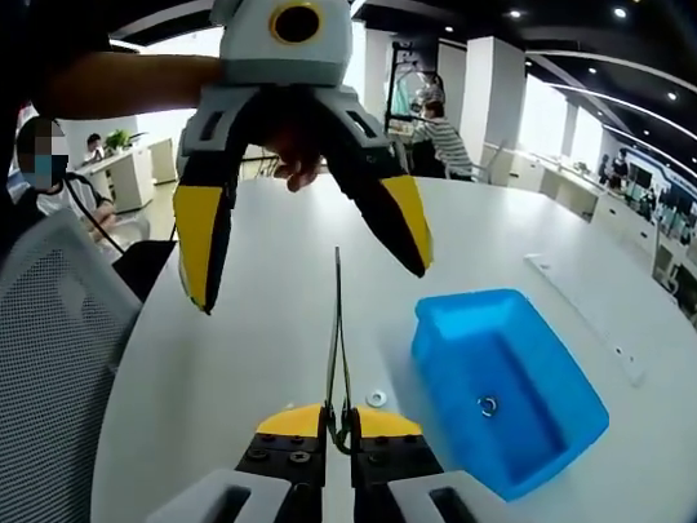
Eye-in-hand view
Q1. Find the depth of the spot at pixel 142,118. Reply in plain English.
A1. It's 291.4 centimetres away.

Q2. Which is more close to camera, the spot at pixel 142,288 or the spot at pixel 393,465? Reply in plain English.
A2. Going with the spot at pixel 393,465.

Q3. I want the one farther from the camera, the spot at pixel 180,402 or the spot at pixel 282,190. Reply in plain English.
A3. The spot at pixel 282,190 is more distant.

